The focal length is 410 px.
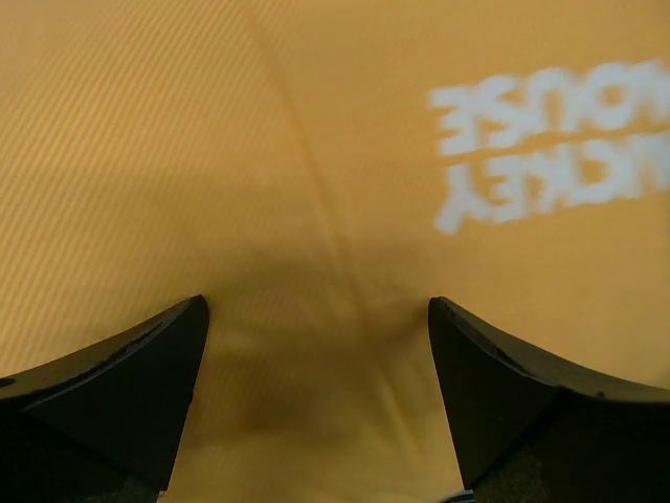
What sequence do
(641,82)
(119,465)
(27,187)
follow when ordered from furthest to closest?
(641,82), (27,187), (119,465)

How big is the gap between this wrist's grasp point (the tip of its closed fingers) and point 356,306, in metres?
0.014

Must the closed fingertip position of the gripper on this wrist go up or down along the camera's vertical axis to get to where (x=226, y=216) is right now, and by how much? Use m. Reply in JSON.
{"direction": "up", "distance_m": 0.031}

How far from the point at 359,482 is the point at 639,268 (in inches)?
6.12

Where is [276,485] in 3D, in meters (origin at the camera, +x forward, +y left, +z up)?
(0.151, 0.021, -0.085)

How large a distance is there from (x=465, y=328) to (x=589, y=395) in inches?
2.02

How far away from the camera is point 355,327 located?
0.152m

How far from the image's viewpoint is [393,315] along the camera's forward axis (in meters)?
0.155

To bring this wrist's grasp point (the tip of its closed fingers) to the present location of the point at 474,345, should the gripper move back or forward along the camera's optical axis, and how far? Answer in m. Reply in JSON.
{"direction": "back", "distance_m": 0.048}

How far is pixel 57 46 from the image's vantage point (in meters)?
0.125

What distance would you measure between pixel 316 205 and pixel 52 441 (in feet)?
0.329

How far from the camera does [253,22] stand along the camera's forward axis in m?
0.137

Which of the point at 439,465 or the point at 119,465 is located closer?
the point at 119,465

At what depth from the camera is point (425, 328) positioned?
0.160 m

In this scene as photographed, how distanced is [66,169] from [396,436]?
0.149 metres

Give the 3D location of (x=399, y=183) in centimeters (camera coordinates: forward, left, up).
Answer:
(15.3, -2.5, 2.7)

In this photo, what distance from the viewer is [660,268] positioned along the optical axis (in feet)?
0.617

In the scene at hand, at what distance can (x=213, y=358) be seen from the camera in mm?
142

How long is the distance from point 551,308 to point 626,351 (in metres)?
0.048

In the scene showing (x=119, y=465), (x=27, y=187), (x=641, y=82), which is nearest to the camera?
(x=119, y=465)

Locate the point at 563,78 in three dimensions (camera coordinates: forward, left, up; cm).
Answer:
(16.8, -9.5, 7.3)

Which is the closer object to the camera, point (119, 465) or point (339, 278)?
point (119, 465)

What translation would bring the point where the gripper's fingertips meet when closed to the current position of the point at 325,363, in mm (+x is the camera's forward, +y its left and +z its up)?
(2, -2, -22)

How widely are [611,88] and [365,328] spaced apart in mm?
147

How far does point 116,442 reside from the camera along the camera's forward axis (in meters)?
0.088

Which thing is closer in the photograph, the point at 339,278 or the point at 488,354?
the point at 488,354

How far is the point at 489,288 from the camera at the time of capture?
0.546ft
